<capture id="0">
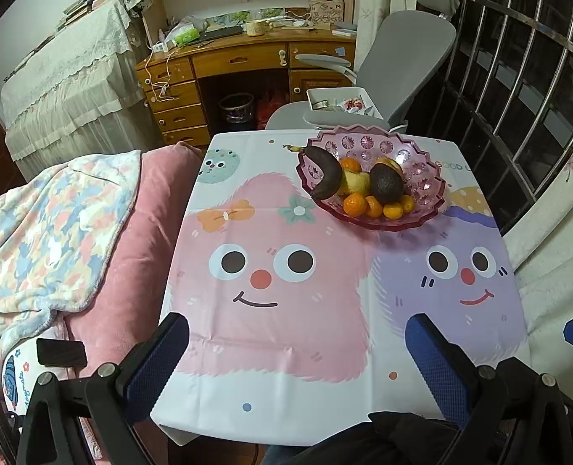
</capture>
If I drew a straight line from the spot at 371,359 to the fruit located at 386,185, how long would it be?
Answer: 10.6in
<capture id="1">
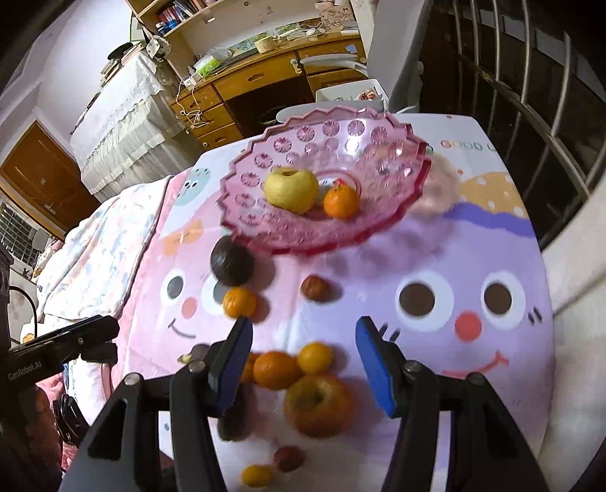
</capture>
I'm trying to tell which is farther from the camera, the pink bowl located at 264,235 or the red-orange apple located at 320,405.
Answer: The pink bowl
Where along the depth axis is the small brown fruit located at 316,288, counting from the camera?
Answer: 9.4in
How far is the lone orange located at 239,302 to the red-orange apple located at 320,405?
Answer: 5.7in
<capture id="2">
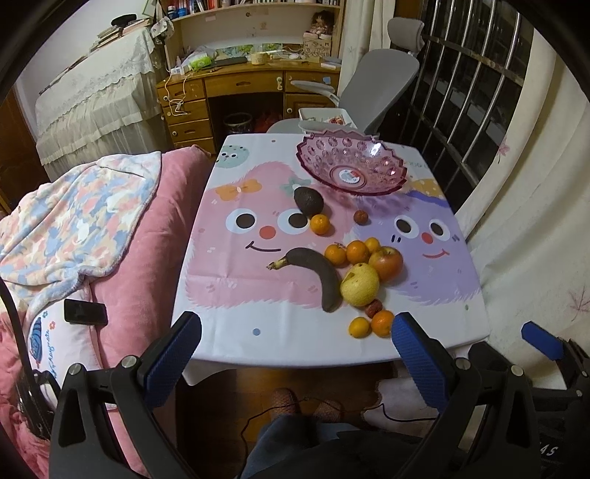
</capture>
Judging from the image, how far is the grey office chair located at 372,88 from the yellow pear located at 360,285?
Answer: 33.1in
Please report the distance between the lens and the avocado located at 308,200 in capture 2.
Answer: 17.7in
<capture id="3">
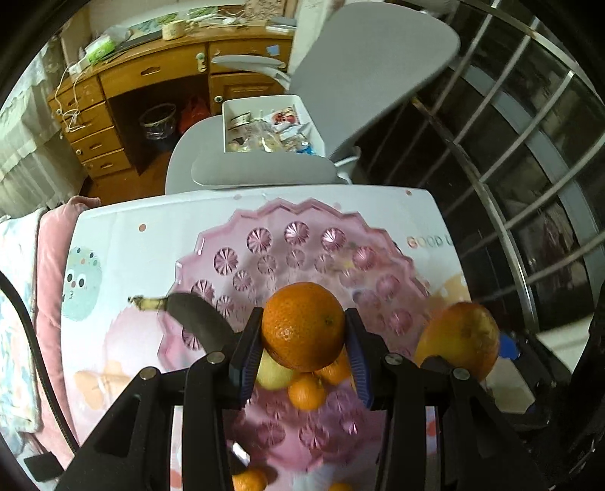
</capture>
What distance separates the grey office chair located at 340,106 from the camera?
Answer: 16.5in
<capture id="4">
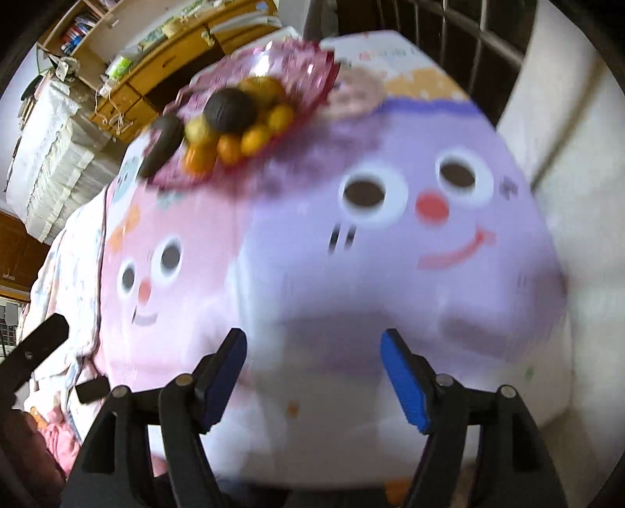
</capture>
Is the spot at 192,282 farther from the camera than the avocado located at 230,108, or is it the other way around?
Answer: The spot at 192,282
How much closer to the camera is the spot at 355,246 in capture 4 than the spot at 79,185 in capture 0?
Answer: 21.8in
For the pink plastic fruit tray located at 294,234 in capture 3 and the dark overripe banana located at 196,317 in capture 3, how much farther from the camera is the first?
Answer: 3.5in
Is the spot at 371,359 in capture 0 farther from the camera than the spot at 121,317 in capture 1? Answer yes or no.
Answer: No
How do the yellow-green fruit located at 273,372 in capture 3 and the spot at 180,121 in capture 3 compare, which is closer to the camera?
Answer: The yellow-green fruit located at 273,372 in capture 3
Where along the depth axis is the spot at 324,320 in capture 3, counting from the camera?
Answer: 3.9in
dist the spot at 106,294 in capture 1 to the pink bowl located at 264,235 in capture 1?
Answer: 31.2in
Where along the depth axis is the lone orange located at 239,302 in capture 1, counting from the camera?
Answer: 10.0in
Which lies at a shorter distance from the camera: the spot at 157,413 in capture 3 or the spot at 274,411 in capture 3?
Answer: The spot at 157,413 in capture 3
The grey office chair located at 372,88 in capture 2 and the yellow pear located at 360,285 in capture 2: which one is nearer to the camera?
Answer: The yellow pear
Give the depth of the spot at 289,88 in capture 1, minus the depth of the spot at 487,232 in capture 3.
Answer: 34.5in
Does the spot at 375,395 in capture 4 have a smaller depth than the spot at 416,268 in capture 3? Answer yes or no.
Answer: Yes
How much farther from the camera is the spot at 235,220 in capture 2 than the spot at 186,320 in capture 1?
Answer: 6.6in
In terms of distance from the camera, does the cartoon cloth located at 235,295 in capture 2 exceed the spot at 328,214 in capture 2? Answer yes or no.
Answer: No
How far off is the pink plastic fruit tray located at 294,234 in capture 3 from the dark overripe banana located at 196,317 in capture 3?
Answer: 5.5in
